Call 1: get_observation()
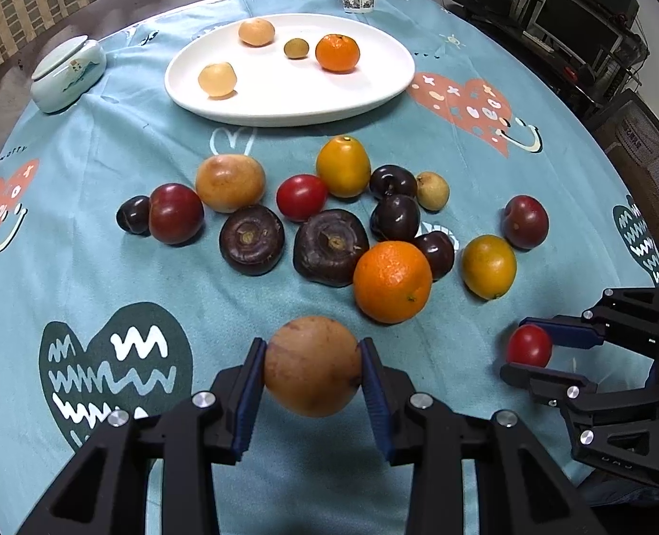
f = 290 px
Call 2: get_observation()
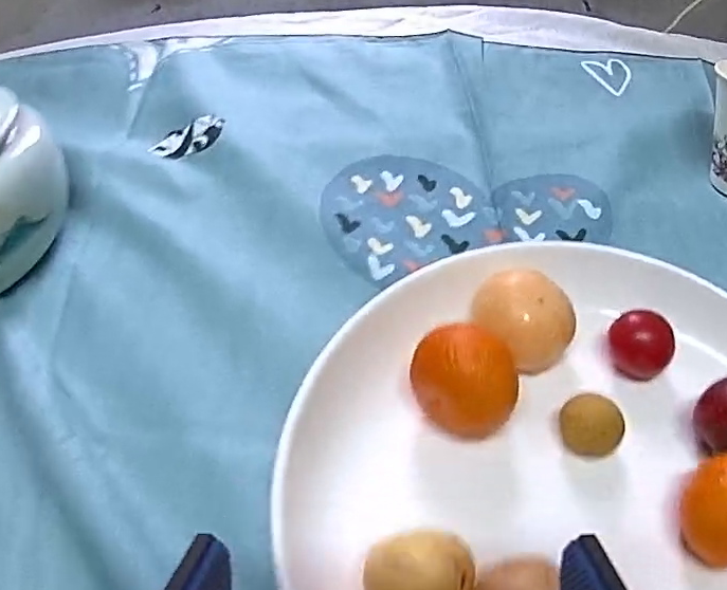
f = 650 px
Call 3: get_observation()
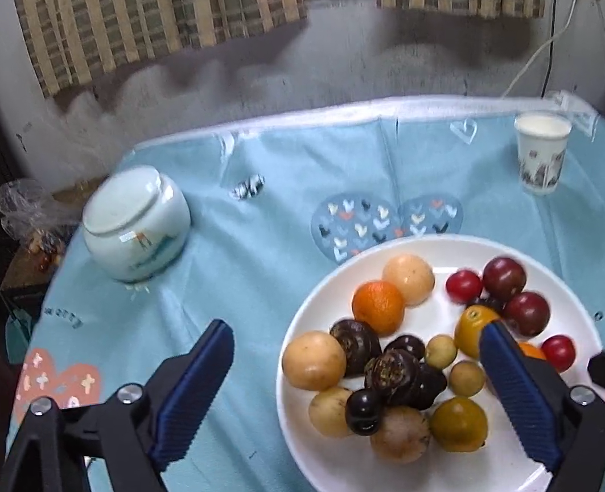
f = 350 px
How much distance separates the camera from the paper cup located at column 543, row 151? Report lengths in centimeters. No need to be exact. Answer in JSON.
{"answer_cm": 31}
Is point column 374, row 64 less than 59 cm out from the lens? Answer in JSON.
{"answer": false}
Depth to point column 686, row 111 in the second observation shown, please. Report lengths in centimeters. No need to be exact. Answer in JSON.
{"answer_cm": 44}
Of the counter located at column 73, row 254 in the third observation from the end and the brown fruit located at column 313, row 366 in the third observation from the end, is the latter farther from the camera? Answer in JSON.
{"answer": false}
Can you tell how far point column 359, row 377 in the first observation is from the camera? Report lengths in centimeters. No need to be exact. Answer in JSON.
{"answer_cm": 11}
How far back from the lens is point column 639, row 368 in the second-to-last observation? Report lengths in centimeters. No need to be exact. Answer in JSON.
{"answer_cm": 26}
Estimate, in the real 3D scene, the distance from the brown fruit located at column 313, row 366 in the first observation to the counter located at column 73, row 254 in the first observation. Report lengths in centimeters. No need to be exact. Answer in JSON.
{"answer_cm": 21}
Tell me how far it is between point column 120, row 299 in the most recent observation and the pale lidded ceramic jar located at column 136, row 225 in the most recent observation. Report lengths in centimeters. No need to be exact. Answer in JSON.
{"answer_cm": 9}
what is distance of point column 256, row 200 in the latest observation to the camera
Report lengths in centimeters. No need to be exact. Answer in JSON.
{"answer_cm": 42}
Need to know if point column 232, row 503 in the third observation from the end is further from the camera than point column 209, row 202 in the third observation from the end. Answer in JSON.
{"answer": false}
